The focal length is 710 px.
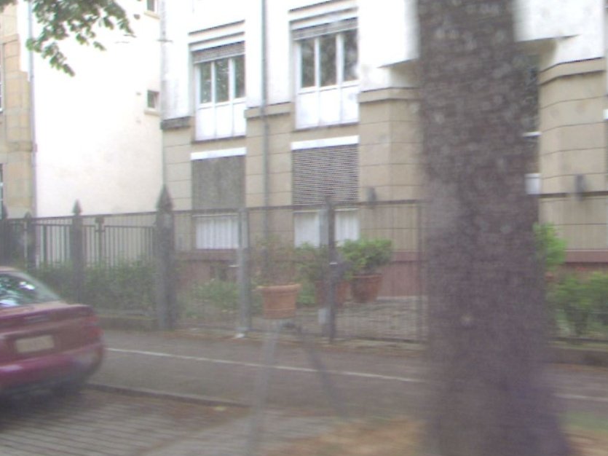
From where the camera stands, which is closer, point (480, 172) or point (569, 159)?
point (480, 172)

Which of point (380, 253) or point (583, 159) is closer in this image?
point (583, 159)

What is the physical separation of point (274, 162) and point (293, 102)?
157 centimetres

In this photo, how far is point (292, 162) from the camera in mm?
18828

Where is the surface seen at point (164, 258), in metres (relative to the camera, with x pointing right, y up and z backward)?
(-2.26, -0.49, -12.65)

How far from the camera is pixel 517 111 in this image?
3866 mm

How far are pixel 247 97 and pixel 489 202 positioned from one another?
1889cm

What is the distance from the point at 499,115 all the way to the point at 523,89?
28cm

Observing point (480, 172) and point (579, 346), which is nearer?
point (480, 172)

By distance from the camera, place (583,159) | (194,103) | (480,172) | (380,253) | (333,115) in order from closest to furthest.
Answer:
(480,172) → (583,159) → (380,253) → (333,115) → (194,103)

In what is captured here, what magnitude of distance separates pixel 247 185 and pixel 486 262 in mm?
16341

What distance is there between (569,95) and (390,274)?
5.71 meters

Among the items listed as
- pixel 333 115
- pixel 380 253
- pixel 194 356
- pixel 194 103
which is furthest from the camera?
pixel 194 103

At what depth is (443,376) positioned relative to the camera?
24.9ft

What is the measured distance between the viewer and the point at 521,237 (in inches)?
150

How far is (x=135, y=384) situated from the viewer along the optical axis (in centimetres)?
821

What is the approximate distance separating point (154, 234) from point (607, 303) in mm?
7910

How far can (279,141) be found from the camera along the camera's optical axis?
19.1m

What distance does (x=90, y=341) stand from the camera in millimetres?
7695

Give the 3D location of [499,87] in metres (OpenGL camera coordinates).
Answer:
(1.07, 0.75, -3.83)

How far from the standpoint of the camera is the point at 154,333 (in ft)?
40.7

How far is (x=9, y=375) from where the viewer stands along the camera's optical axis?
23.2 feet

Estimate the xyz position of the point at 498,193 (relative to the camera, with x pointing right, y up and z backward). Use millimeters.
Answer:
(1066, 185, -3816)
